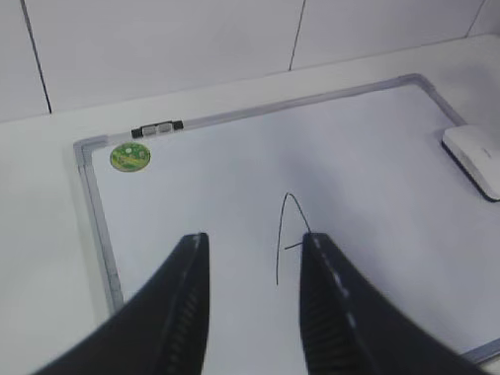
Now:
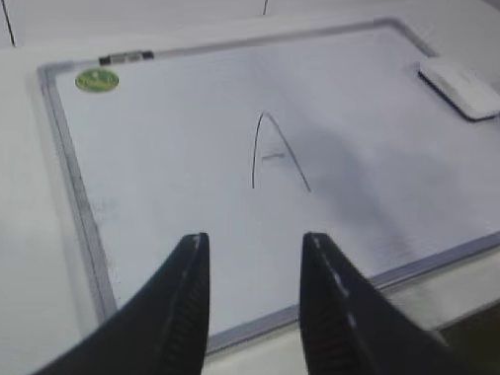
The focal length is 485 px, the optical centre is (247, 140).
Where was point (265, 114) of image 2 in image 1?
[289, 196]
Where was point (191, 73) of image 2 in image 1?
[218, 146]
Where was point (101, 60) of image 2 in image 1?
[133, 133]
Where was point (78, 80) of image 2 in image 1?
[112, 157]
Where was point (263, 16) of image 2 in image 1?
[289, 71]
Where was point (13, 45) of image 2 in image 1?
[49, 113]
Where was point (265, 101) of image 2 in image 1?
[289, 178]
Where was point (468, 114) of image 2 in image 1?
[489, 194]
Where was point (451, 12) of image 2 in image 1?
[478, 65]
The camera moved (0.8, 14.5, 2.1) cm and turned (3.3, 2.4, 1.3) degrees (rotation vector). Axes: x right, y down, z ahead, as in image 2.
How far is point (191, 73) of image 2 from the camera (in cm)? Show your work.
Match in image 1: (218, 146)
Lens distortion: small
Without the rotation = (218, 146) rotated by (-3.3, -2.4, -1.3) degrees = (198, 175)
Disparity in y = 175 - 73 = 102 px
Pixels from centre = 175 - 140 = 35 px
Depth = (focal length * move down - pixels from centre * move ahead) / disparity = (485 * 14.5 - 35 * 2.1) / 102 = (7032.5 - 73.5) / 102 = 6959 / 102 = 68.2 cm
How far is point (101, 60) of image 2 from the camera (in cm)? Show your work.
Match in image 1: (133, 133)
Lens distortion: small
Without the rotation = (133, 133) rotated by (-3.3, -2.4, -1.3) degrees = (111, 164)
Disparity in y = 164 - 60 = 104 px
Pixels from centre = 164 - 140 = 24 px
Depth = (focal length * move down - pixels from centre * move ahead) / disparity = (485 * 14.5 - 24 * 2.1) / 104 = (7032.5 - 50.4) / 104 = 6982.1 / 104 = 67.1 cm
